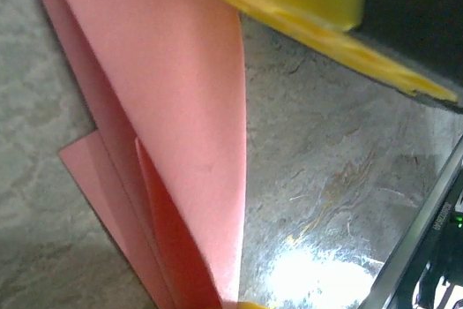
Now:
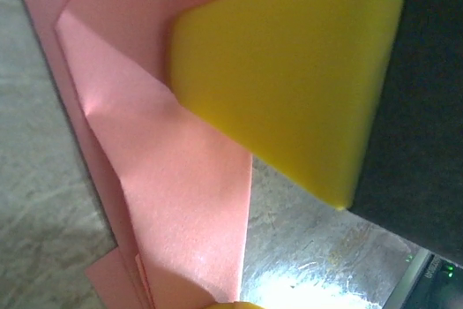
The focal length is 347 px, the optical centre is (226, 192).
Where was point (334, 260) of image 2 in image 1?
[331, 195]
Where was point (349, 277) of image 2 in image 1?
[350, 218]
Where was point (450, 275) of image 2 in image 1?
[459, 225]
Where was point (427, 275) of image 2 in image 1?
[435, 227]
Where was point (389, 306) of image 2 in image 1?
[396, 257]
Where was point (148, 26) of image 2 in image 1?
out of view
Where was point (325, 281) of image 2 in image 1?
[322, 219]
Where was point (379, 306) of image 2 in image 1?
[385, 256]
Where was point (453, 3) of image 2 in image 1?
out of view
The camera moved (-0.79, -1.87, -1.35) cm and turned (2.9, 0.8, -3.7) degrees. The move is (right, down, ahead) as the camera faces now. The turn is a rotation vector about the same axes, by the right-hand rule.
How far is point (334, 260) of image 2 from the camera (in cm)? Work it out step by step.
In image 1: (331, 195)
Lens distortion: small
With the camera's turn undone = (331, 195) rotated by (-2.9, -0.8, 3.7) degrees = (325, 219)
Disparity in y = 219 - 260 = -41 px
Pixels from centre = 219 - 192 = 27 px
Depth = (focal length * move down - pixels from centre * move ahead) / disparity = (347 * (-1.87) - 27 * (-1.35)) / (-41) = (-648.89 - (-36.45)) / (-41) = -612.44 / (-41) = 14.9 cm
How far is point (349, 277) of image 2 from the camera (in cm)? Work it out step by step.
In image 1: (350, 218)
Lens distortion: small
With the camera's turn undone = (350, 218) rotated by (-2.9, -0.8, 3.7) degrees = (343, 243)
Disparity in y = 243 - 277 = -34 px
Pixels from centre = 243 - 192 = 51 px
Depth = (focal length * move down - pixels from centre * move ahead) / disparity = (347 * (-1.87) - 51 * (-1.35)) / (-34) = (-648.89 - (-68.85)) / (-34) = -580.04 / (-34) = 17.1 cm
